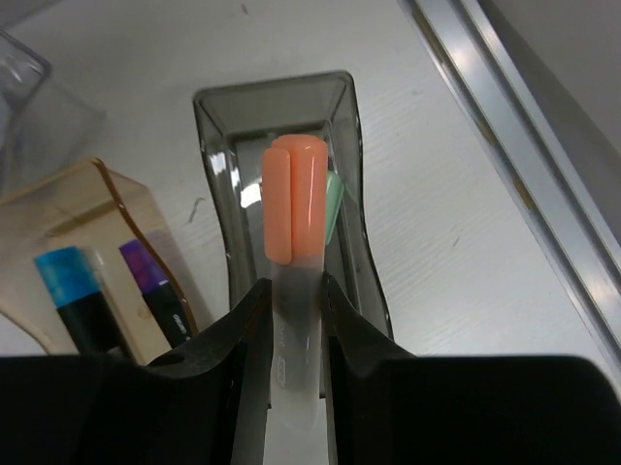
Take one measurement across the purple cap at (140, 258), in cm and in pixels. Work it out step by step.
Physical size ~ 3.1 cm
Opposite edges: (132, 241), (155, 288)
Size in pixels = sqrt((155 - 132)**2 + (288 - 241)**2) = 52 px
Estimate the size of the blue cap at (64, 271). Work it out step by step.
Physical size ~ 3.1 cm
Opposite edges: (55, 251), (78, 299)
Size in pixels = sqrt((78 - 55)**2 + (299 - 251)**2) = 53 px
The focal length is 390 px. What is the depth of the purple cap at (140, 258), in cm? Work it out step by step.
Distance = focal length * physical size / size in pixels = 390 * 3.1 / 52 = 23.2 cm
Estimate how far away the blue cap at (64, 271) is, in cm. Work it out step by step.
Distance = focal length * physical size / size in pixels = 390 * 3.1 / 53 = 22.8 cm
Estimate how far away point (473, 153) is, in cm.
26.4
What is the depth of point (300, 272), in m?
0.139
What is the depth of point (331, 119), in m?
0.245
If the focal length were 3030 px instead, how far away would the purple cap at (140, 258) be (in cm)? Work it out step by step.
Distance = focal length * physical size / size in pixels = 3030 * 3.1 / 52 = 180.6 cm
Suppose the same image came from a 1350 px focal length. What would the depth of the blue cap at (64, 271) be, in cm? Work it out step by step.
Distance = focal length * physical size / size in pixels = 1350 * 3.1 / 53 = 79.0 cm
